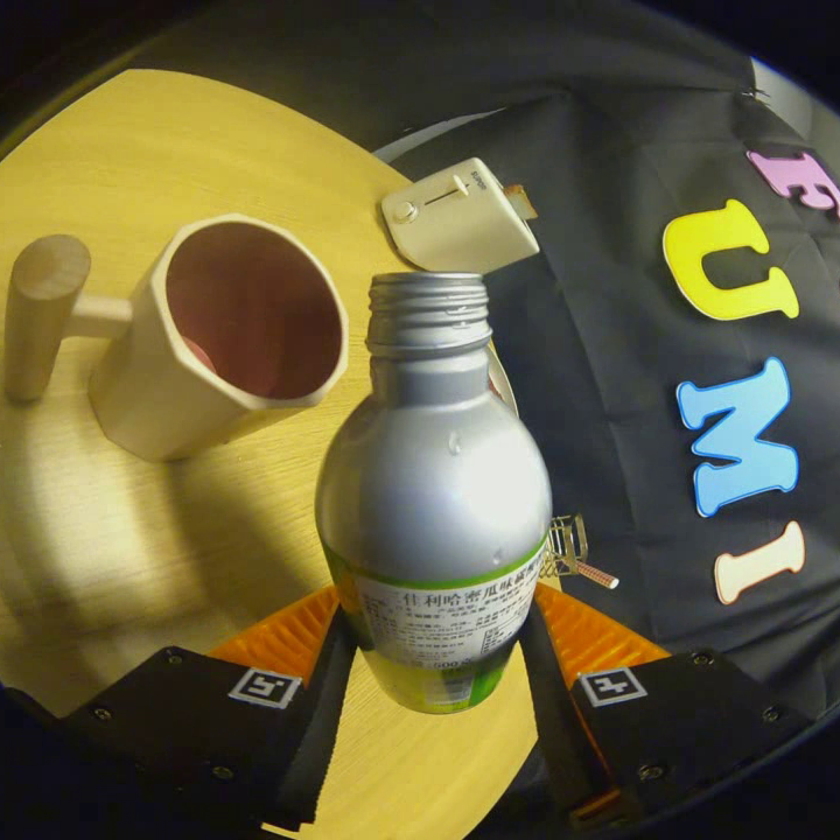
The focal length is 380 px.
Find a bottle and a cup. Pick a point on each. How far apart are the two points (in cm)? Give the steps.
Bottle: pixel (431, 494), depth ≈ 7.5 cm
Cup: pixel (224, 359), depth ≈ 16.6 cm
Gap in the image plane ≈ 12.1 cm
Depth gap = 16.6 − 7.5 = 9.1 cm
Straight-line distance = √(gap in the image plane² + depth gap²) = √(12.1² + 9.1²) = 15.1 cm
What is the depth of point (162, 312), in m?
0.077
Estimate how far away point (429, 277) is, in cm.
7.2
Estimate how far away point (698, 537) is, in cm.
66.9
